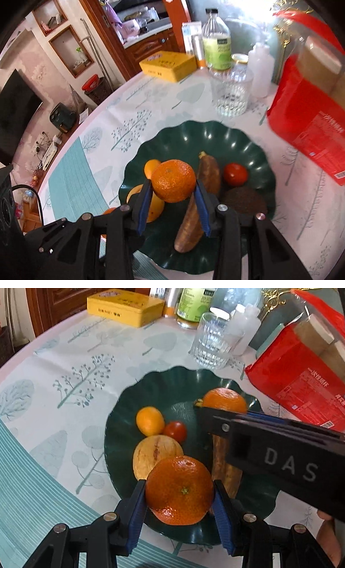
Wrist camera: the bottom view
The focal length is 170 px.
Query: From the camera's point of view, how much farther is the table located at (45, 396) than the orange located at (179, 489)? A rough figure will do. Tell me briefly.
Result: 118 mm.
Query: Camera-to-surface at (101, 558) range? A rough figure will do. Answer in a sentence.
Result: It's about 46 mm away.
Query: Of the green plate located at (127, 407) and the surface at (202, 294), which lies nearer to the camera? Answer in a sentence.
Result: It's the green plate located at (127, 407).
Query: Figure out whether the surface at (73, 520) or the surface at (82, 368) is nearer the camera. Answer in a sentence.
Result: The nearer one is the surface at (73, 520).
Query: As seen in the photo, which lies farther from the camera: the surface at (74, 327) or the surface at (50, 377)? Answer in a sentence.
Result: The surface at (74, 327) is further away.
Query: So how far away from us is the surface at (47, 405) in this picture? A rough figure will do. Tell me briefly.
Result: Roughly 204 mm from the viewpoint.
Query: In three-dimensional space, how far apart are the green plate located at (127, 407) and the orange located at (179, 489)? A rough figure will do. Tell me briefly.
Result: Somewhere around 143 mm.
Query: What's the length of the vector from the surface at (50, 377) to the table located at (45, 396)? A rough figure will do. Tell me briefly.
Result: About 40 mm, straight-line.
